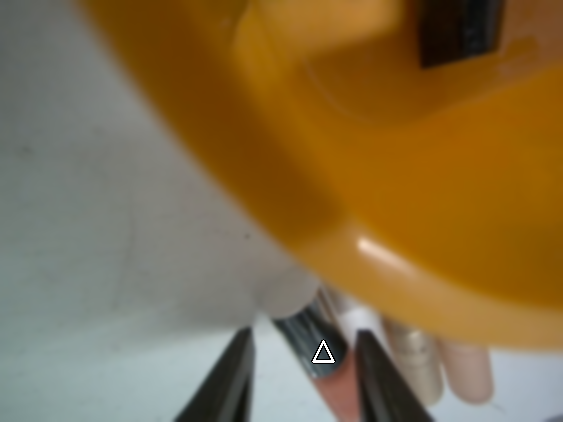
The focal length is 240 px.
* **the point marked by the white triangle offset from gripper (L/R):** Right by 0.003m.
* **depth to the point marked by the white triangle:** 0.081m.
